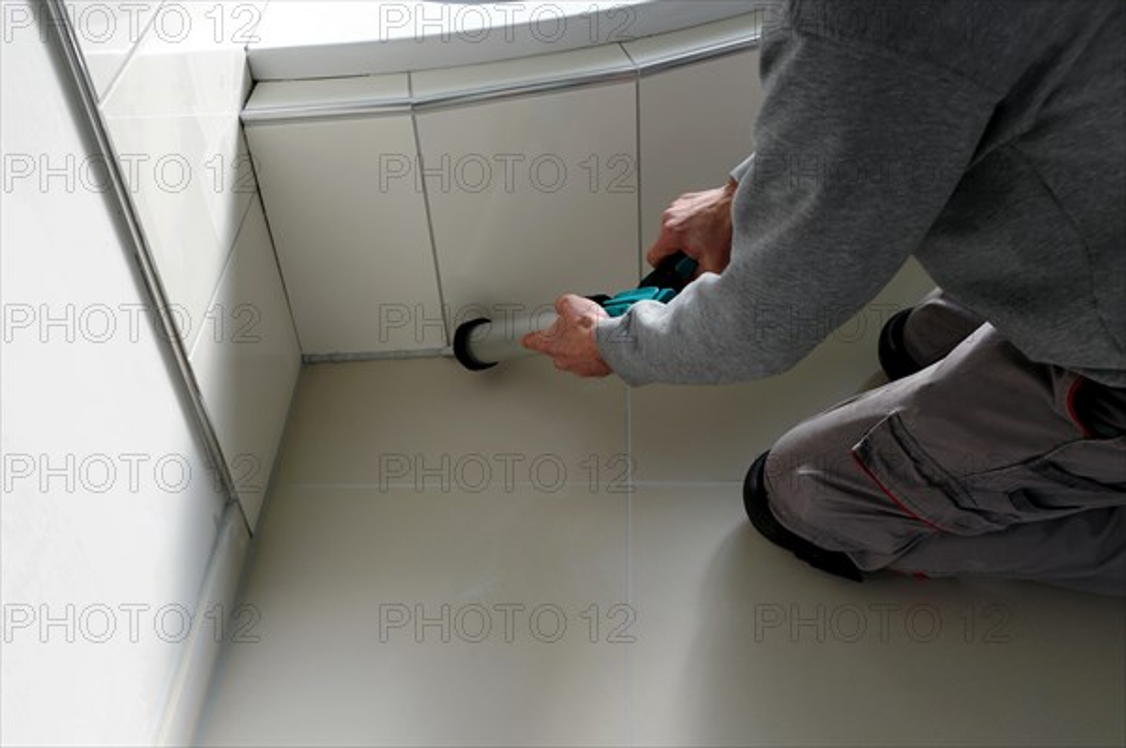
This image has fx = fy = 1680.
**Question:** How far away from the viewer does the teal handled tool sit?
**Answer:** 210 centimetres

